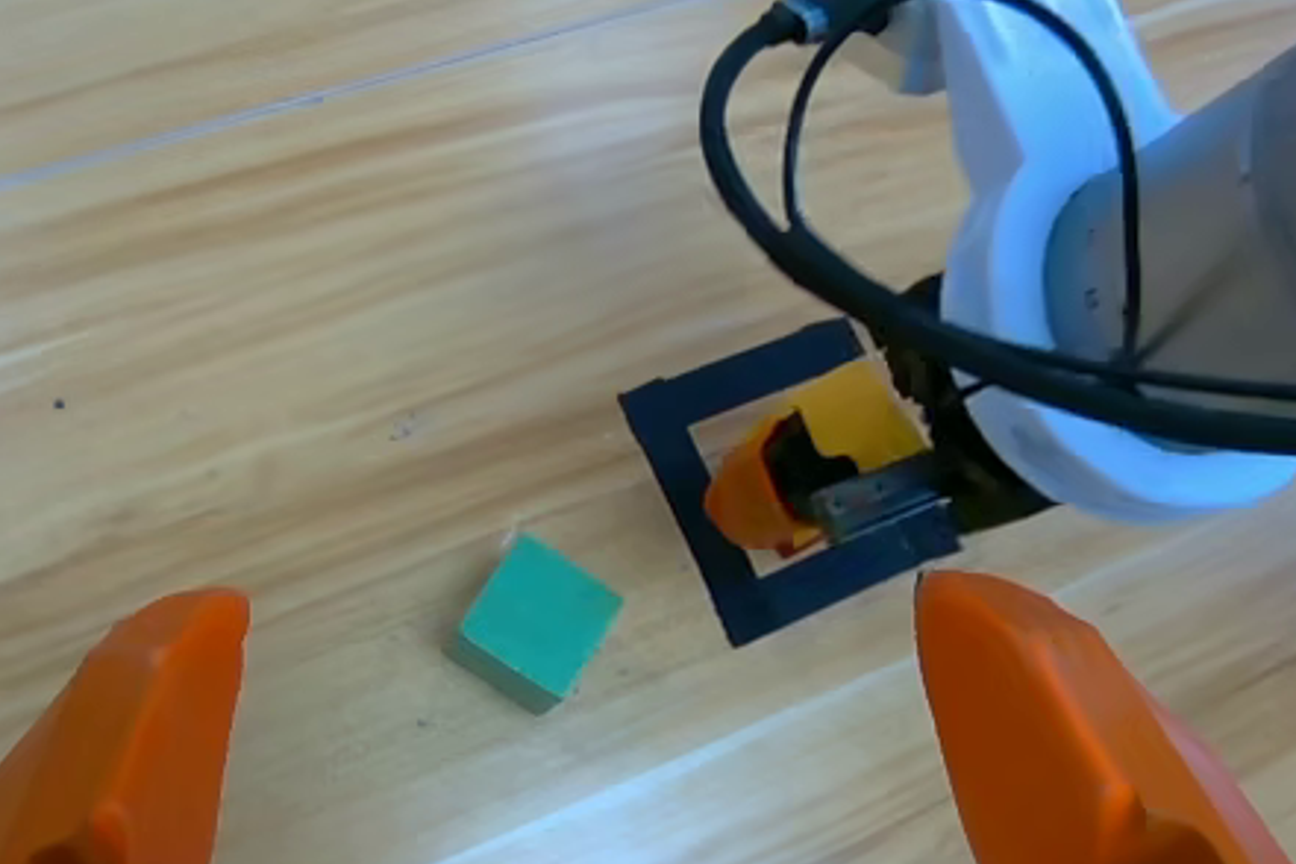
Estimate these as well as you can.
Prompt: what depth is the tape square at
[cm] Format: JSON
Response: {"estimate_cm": 42.8}

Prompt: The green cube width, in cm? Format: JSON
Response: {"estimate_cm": 4.1}

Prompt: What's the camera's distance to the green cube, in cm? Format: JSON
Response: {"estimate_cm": 36.4}

